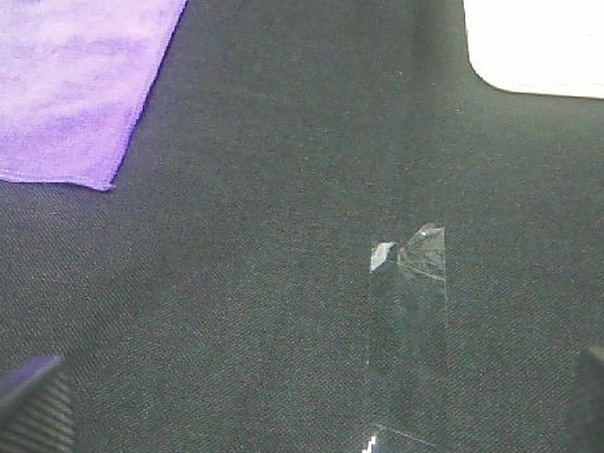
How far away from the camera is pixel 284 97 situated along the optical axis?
46.1cm

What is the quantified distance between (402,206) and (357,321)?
0.085 meters

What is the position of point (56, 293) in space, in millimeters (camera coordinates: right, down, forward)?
(-137, 38, 374)

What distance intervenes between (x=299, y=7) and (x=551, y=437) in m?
0.354

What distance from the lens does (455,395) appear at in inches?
13.60

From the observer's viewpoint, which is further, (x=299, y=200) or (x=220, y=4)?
(x=220, y=4)

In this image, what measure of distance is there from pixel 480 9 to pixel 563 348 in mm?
281

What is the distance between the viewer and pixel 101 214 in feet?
1.325

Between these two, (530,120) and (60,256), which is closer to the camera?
(60,256)

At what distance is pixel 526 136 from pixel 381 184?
0.360ft

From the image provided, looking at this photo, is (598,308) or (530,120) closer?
(598,308)

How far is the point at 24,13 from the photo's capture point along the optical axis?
49.6cm

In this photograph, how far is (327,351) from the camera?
0.357m

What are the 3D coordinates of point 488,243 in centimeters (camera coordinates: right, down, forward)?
(11.3, 1.0, 39.8)

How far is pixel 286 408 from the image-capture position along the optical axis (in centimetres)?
34.0

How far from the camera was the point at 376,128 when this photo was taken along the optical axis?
1.465ft

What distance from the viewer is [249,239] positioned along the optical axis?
0.396 metres

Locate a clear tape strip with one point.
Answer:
[409,384]
